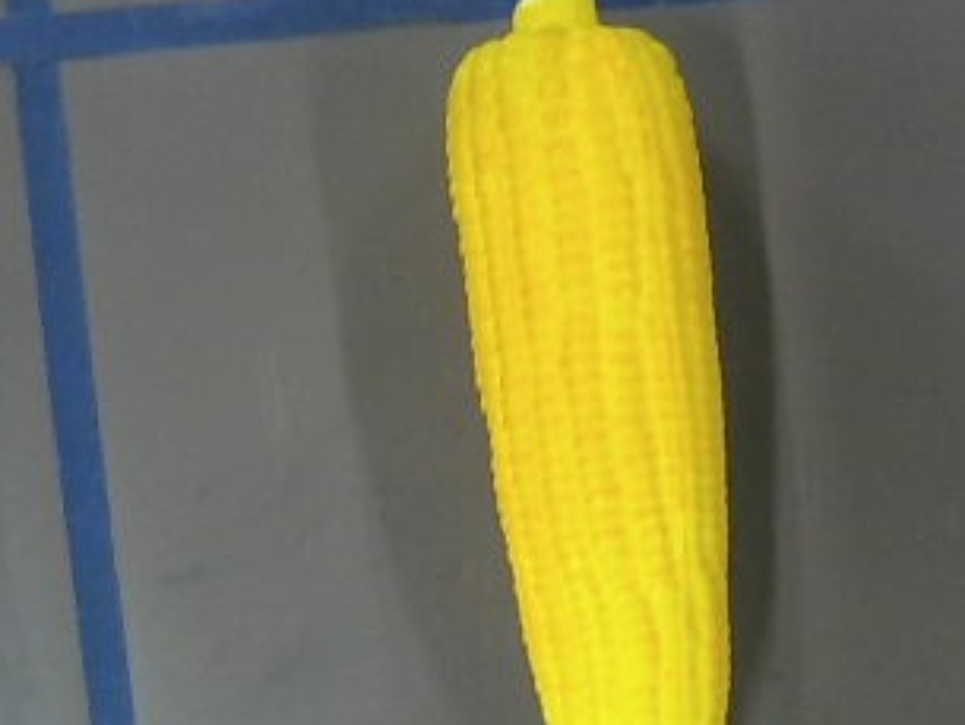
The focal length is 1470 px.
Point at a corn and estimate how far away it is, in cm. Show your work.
Position in the image: (599, 425)
Opposite edges: (492, 465), (727, 433)
Size in pixels = sqrt((727 - 492)**2 + (465 - 433)**2) = 237 px
Actual size ~ 4.9 cm
Depth = focal length * actual size / size in pixels = 1470 * 4.9 / 237 = 30.4 cm
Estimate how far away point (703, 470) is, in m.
0.299
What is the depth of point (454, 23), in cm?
32.3
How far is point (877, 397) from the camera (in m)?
0.337
